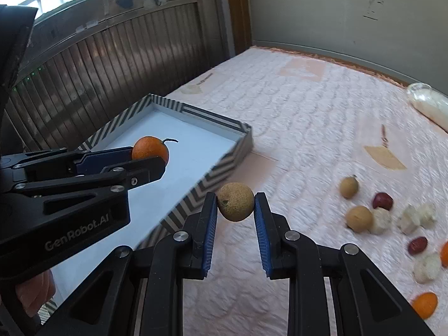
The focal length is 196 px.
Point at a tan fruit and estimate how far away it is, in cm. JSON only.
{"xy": [236, 201], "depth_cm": 11.2}
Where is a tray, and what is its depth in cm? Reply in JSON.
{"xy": [199, 111], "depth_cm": 27.6}
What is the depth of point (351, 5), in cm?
40.7
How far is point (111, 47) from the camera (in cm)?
36.1
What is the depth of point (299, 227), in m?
0.171
